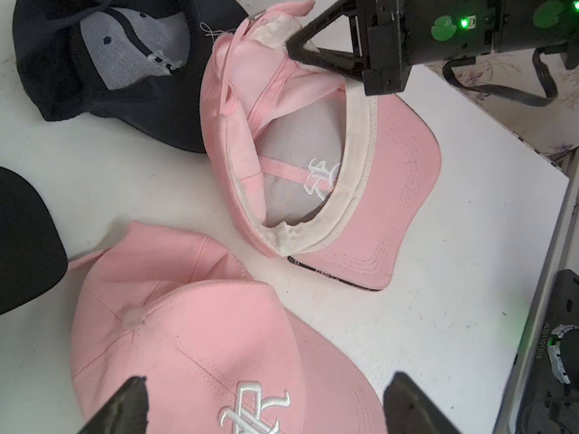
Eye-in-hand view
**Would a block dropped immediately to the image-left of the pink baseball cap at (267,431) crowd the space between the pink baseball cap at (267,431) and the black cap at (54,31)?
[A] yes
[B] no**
A

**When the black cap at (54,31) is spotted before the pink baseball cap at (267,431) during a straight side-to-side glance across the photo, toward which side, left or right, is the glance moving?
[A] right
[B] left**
A

